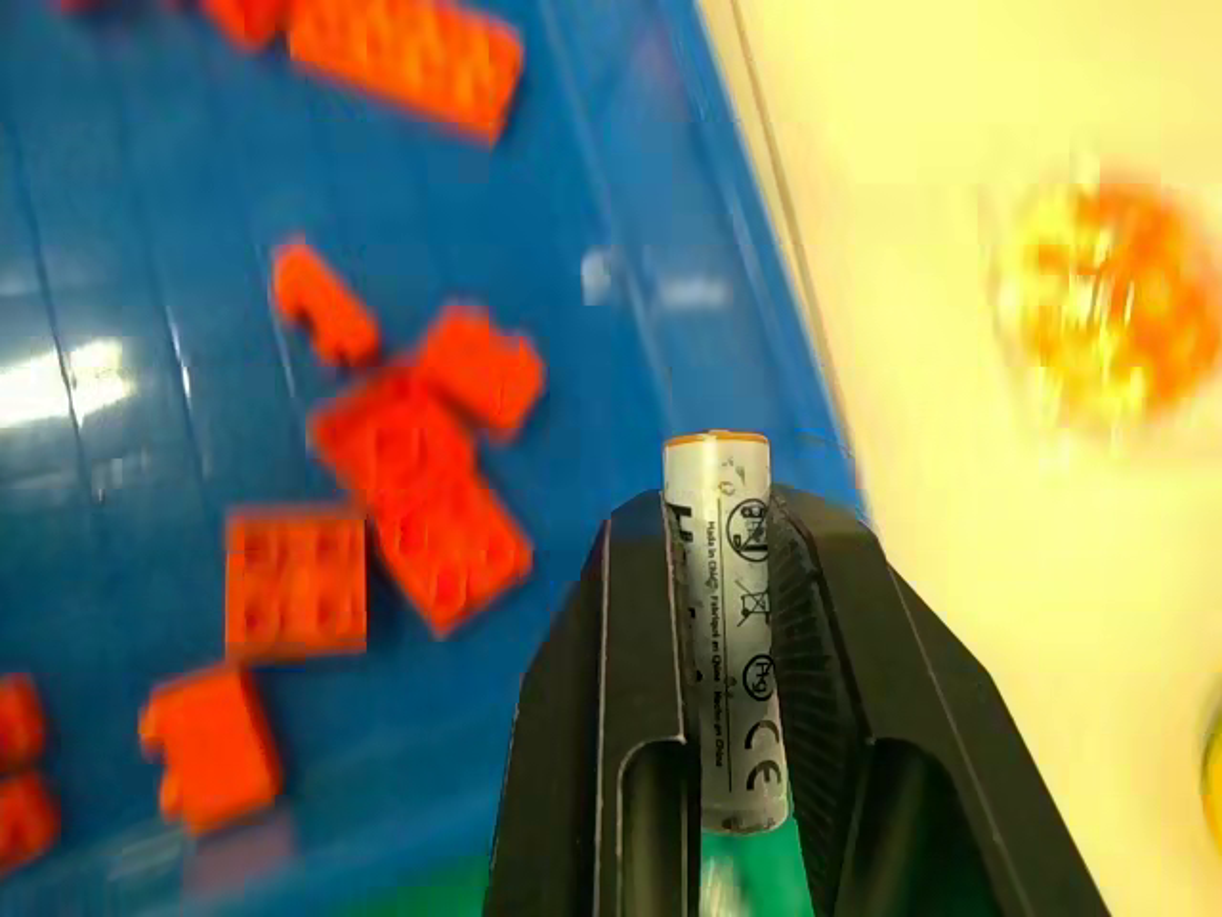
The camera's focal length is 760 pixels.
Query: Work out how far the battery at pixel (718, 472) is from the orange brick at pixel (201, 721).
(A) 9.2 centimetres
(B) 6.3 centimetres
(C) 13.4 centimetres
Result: (C) 13.4 centimetres
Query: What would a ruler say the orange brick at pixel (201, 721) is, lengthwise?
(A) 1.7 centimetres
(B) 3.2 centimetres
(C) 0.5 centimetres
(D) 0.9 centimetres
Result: (B) 3.2 centimetres
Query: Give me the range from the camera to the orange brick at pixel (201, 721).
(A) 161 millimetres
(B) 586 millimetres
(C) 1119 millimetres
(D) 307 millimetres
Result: (A) 161 millimetres
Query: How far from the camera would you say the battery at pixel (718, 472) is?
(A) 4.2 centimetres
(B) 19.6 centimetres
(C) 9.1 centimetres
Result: (C) 9.1 centimetres
